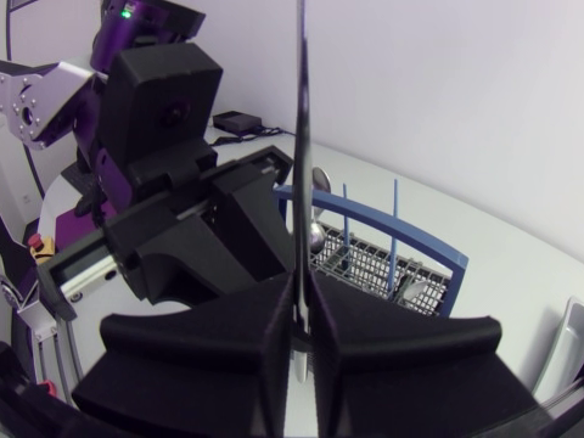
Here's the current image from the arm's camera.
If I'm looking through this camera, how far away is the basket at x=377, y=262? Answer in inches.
12.9
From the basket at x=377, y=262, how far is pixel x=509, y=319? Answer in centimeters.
28.4
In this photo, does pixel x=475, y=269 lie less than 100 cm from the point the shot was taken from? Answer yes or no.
yes
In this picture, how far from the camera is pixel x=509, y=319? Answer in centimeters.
33.7
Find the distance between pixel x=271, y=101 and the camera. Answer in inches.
41.8
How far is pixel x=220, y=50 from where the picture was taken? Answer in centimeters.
117.4
